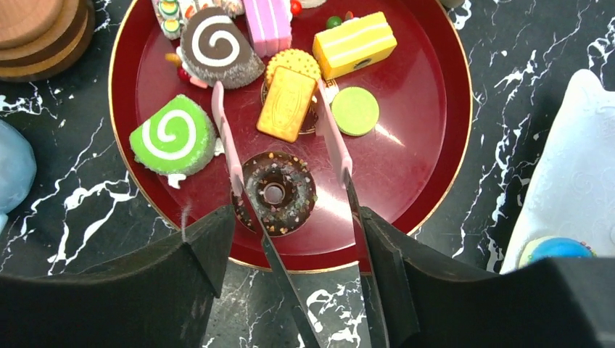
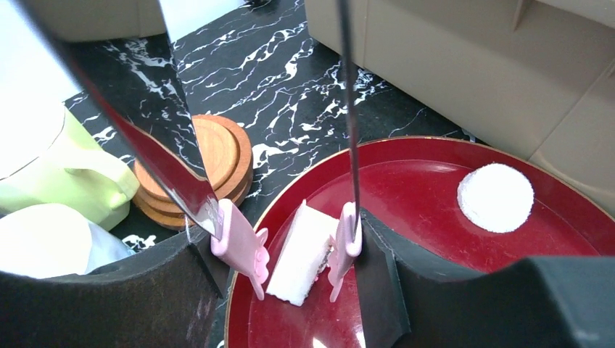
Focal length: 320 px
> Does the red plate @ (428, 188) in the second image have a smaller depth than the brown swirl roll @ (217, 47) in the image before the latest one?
no
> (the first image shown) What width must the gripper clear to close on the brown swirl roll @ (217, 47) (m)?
0.053
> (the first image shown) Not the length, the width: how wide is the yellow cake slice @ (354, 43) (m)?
0.041
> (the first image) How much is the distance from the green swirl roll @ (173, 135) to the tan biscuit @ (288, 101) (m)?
0.092
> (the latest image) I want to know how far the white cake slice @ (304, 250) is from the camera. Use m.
0.231
